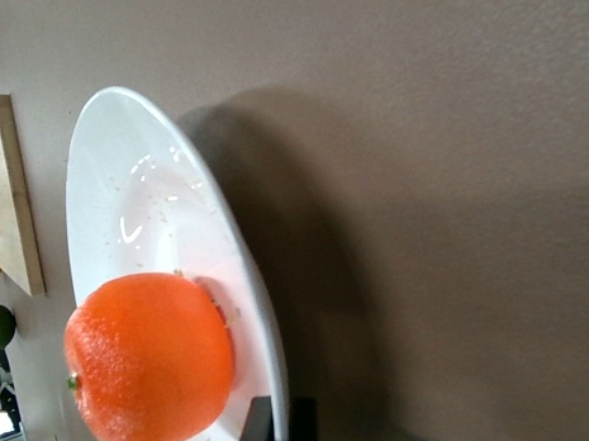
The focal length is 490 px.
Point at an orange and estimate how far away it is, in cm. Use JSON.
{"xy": [146, 340], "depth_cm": 17.8}
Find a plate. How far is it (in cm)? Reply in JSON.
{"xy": [146, 204], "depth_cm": 23.5}
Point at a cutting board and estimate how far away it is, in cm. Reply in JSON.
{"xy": [14, 238], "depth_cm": 62.1}
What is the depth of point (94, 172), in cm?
23.6
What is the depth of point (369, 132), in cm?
13.9
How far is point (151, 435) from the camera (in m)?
0.180
